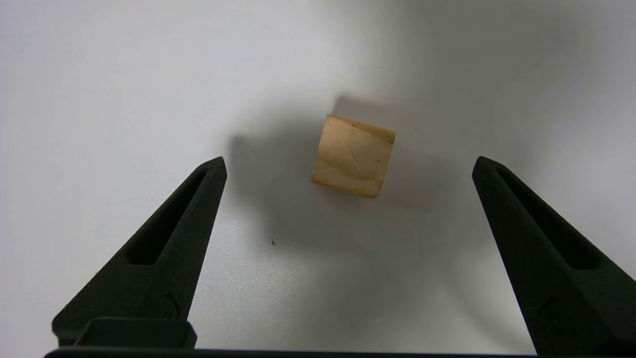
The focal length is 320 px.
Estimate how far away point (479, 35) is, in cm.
13.3
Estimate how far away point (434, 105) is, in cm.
13.6
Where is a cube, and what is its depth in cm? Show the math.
Location: (353, 156)
Endpoints: (318, 147), (388, 166)
Span in the image = √((388 - 318)² + (166 - 147)²) = 73 px
Real span ≈ 2.6 cm
Depth = focal length · real span / span in the image = 320 · 2.6 / 73 = 11.4 cm
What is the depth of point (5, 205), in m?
0.150
